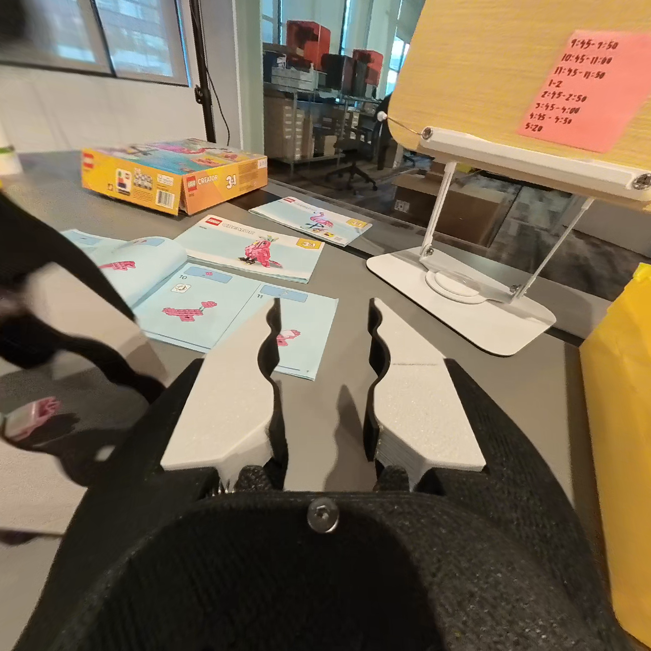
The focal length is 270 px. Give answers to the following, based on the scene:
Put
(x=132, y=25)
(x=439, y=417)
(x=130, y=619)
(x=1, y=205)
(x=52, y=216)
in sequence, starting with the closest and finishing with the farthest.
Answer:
(x=130, y=619)
(x=439, y=417)
(x=1, y=205)
(x=52, y=216)
(x=132, y=25)

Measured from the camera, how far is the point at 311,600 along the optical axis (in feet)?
0.134

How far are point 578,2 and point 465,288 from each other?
10.34 inches

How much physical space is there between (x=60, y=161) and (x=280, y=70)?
3.430 metres

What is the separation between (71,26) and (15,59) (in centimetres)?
48.2

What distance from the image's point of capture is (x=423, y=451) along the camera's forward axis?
65mm

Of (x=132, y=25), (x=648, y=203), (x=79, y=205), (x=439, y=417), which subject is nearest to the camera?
(x=439, y=417)

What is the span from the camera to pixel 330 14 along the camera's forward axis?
3.822m

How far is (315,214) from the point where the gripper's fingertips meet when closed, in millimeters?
429

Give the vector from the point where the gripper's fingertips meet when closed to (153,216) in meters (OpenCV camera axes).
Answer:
(-0.273, -0.160, 0.281)

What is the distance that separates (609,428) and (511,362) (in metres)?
0.091

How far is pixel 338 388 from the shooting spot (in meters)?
0.231

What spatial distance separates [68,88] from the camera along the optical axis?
6.814 ft

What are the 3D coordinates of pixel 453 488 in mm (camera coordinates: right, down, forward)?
(27, 34, 58)

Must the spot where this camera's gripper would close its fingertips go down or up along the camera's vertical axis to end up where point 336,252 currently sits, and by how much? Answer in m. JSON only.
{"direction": "up", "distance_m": 0.101}

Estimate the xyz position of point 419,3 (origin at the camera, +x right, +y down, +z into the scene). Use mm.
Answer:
(1675, -5753, 4881)

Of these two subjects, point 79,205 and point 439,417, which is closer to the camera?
point 439,417

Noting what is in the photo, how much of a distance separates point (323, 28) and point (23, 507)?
15.167ft

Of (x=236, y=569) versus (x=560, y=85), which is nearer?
(x=236, y=569)

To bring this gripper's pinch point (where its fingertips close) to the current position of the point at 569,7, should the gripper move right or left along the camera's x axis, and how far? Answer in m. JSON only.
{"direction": "right", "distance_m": 0.209}

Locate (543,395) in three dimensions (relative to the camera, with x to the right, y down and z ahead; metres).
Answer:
(0.204, 0.065, 0.256)

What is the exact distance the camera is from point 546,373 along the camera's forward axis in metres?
0.278

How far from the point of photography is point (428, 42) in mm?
301

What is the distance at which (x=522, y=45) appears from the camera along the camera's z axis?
0.839 ft

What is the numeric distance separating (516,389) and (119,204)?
1.993 feet

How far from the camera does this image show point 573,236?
10.199 ft

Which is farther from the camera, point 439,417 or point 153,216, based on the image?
point 153,216
